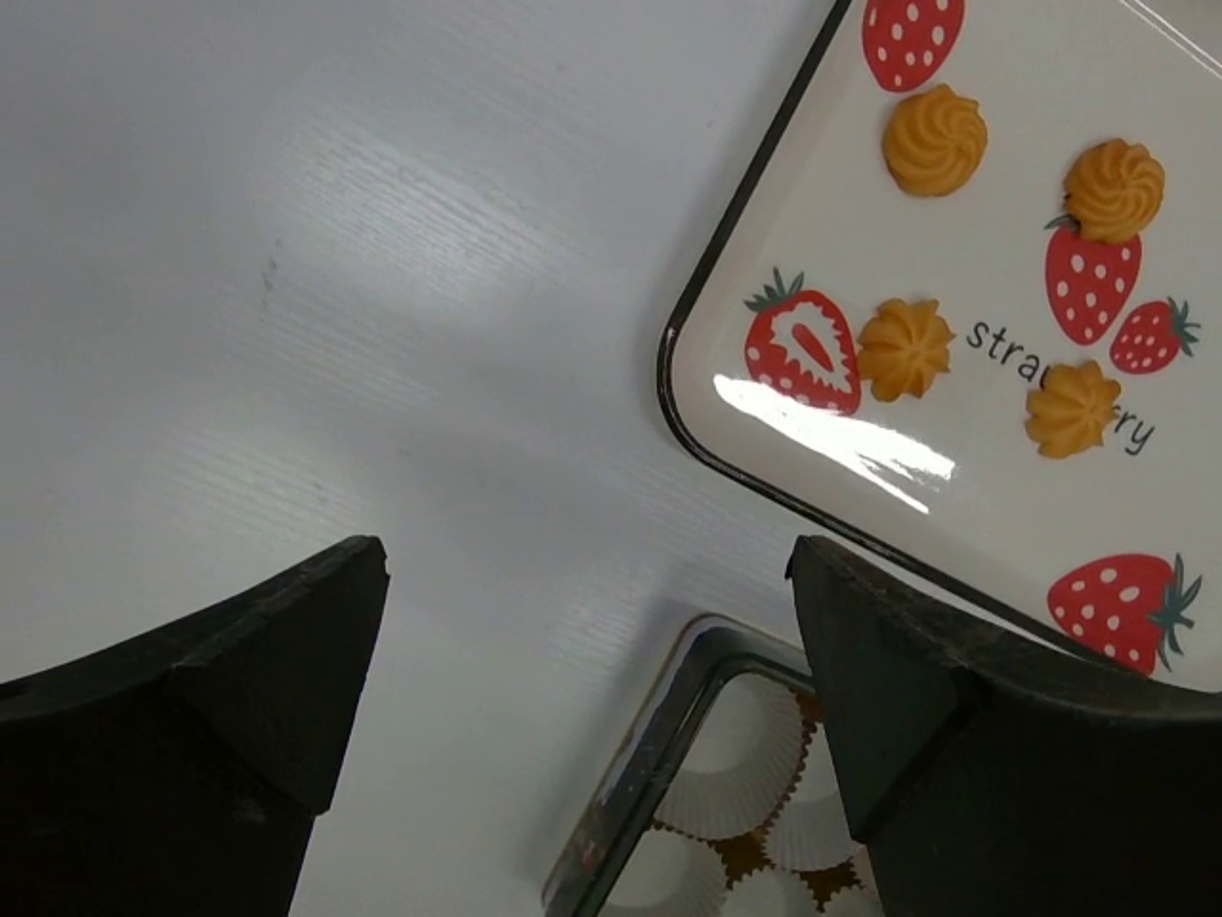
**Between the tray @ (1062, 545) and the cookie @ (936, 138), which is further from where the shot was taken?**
tray

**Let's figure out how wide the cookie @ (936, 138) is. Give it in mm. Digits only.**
40

